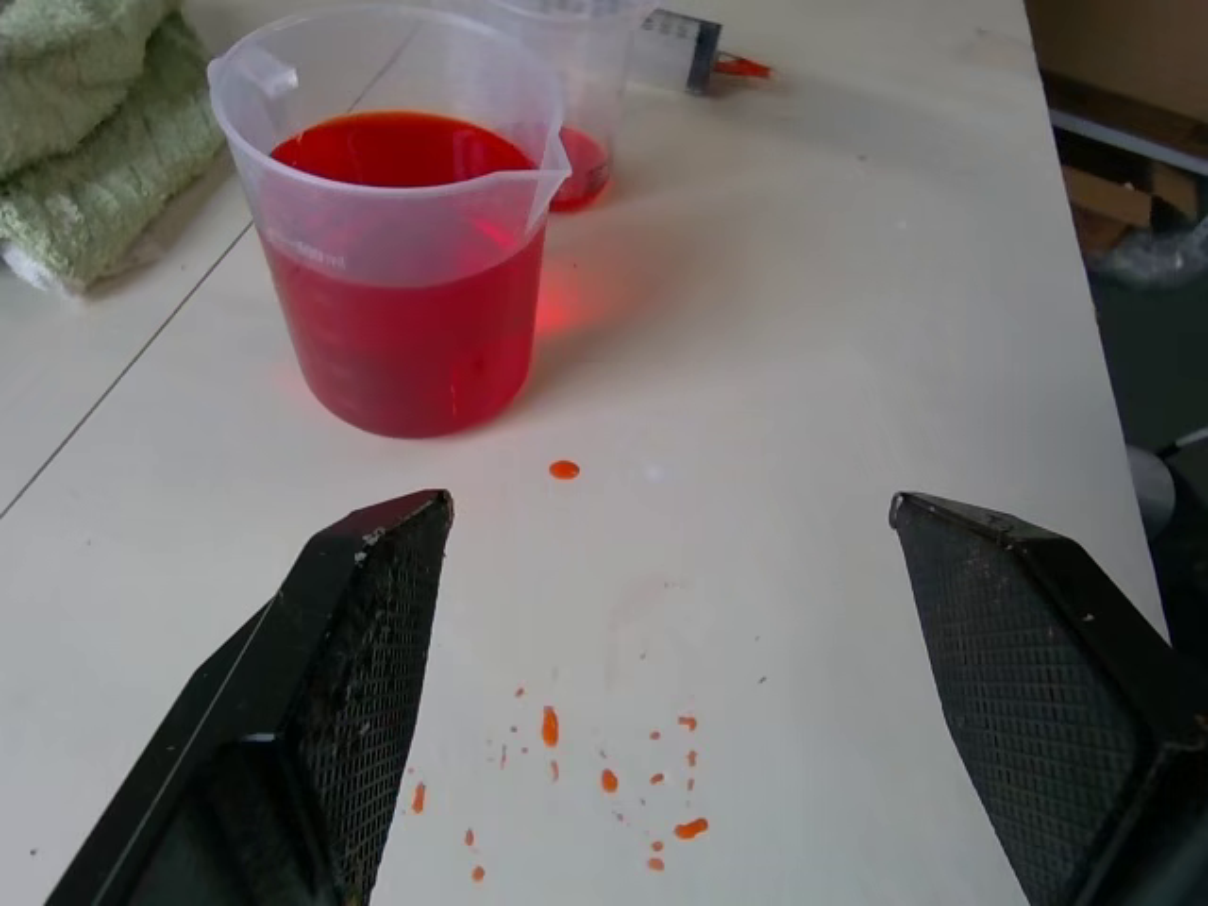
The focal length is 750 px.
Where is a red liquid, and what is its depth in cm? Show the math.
Location: (589, 155)
Endpoints: (578, 207), (588, 136)
Size in the image = sqrt((588 - 578)**2 + (207 - 136)**2) = 72 px
Physical size ~ 3.2 cm
Depth = focal length * physical size / size in the image = 750 * 3.2 / 72 = 33.3 cm
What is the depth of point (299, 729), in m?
0.060
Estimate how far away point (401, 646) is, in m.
0.082
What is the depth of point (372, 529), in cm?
8.0
